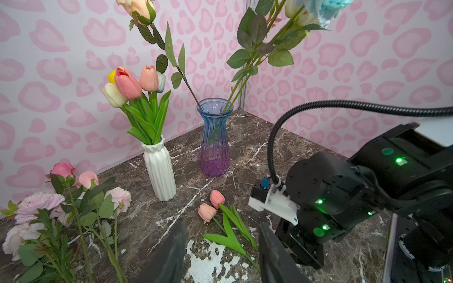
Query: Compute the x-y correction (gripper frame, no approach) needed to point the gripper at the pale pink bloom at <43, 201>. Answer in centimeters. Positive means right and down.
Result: [-36.9, 16.4]
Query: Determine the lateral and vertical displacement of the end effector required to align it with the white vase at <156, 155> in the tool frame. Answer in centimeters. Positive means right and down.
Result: [-15.0, 10.6]
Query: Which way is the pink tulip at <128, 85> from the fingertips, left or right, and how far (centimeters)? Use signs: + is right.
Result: -14.6
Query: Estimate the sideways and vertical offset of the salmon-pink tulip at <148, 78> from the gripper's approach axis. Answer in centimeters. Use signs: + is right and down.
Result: [-13.3, -5.3]
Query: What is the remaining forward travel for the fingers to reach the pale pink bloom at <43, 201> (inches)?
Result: 7.0
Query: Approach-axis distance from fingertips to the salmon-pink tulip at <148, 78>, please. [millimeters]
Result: 246
